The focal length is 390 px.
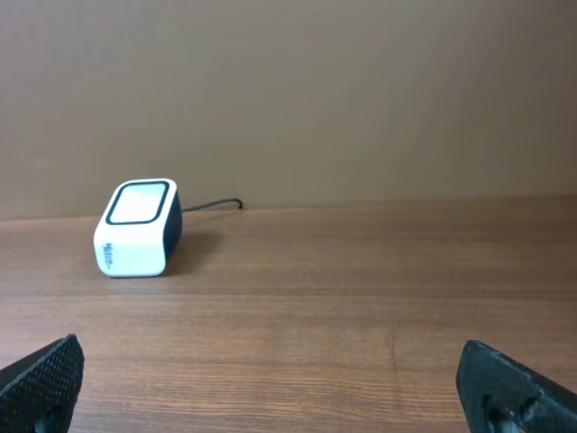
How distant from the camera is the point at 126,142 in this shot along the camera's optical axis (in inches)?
23.91

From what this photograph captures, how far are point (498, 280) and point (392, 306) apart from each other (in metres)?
0.124

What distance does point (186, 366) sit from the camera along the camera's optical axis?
0.340 m

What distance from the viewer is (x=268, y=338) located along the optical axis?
366 millimetres

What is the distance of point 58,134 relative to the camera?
1.991 feet

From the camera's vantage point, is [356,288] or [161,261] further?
[161,261]

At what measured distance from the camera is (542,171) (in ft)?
1.953

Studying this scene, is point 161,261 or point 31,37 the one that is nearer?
point 161,261

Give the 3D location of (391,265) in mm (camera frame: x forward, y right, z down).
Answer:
(466, 121, 57)

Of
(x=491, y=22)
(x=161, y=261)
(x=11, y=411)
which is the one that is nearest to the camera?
(x=11, y=411)

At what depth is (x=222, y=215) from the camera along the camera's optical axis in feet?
2.052

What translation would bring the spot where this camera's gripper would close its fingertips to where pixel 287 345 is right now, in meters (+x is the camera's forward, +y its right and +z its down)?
(0.261, 0.004, 0.083)

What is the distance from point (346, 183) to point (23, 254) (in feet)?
1.636

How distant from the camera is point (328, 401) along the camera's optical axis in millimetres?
300

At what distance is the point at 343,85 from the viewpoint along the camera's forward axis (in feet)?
1.820

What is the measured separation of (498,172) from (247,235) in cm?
38.9

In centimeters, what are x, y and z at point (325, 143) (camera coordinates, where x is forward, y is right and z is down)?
(59.3, 5.5, -11.0)

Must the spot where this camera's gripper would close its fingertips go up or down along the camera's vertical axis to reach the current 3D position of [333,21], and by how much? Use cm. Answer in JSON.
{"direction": "up", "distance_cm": 29.4}

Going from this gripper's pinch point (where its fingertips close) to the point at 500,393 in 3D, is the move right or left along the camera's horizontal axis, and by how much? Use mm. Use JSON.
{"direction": "right", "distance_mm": 47}

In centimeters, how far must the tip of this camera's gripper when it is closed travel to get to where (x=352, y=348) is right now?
27.4

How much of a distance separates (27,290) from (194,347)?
261 millimetres

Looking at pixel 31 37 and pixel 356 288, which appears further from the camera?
pixel 31 37

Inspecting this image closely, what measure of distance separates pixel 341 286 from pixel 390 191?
24.4 cm

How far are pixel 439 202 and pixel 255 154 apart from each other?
29.3 cm

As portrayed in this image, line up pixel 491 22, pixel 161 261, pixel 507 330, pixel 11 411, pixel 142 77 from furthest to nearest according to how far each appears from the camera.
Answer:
pixel 142 77
pixel 491 22
pixel 161 261
pixel 507 330
pixel 11 411

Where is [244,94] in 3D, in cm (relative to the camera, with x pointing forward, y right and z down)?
(56.6, -6.4, -17.8)

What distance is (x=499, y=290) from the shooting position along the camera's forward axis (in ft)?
1.342
